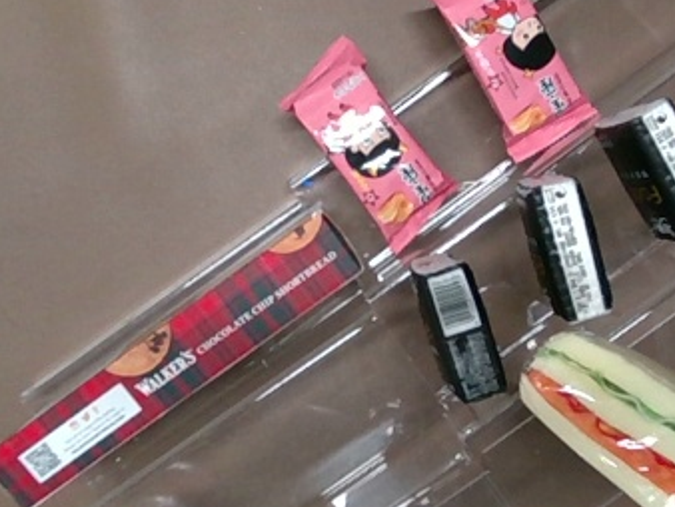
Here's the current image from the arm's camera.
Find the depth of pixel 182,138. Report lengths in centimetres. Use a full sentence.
The camera sees pixel 182,138 at a depth of 52.8 cm.
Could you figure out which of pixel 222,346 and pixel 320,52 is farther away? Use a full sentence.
Of pixel 222,346 and pixel 320,52, the camera is farther from pixel 320,52.
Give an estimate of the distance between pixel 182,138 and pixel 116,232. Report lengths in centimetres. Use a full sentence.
Taking depth into account, pixel 182,138 and pixel 116,232 are 7.9 cm apart.
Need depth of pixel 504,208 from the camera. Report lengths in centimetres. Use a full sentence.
The camera depth at pixel 504,208 is 52.7 cm.
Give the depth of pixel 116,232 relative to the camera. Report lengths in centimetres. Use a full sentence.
From the viewpoint of this photo, pixel 116,232 is 53.2 cm away.
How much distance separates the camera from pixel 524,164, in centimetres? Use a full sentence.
The camera is separated from pixel 524,164 by 51.6 cm.
